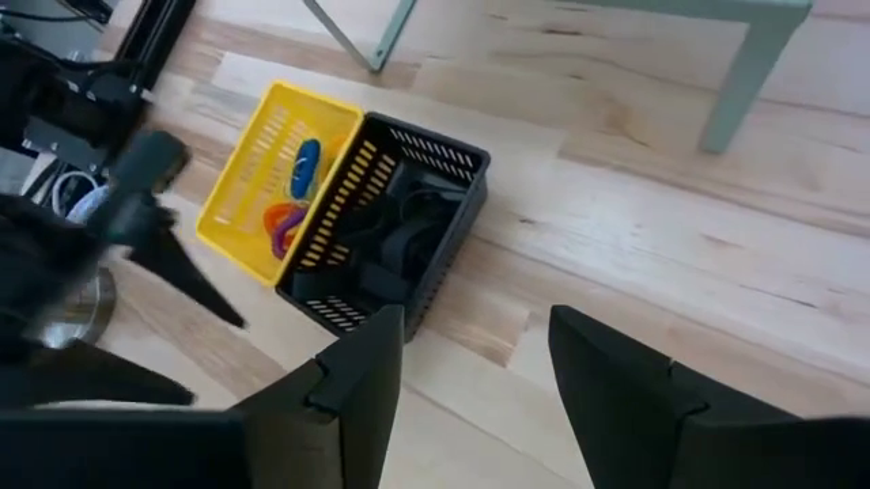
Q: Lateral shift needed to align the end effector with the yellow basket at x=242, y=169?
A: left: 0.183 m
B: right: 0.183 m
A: A
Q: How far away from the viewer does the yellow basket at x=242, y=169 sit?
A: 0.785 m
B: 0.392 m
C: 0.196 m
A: B
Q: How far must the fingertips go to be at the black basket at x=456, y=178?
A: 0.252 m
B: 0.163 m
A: A
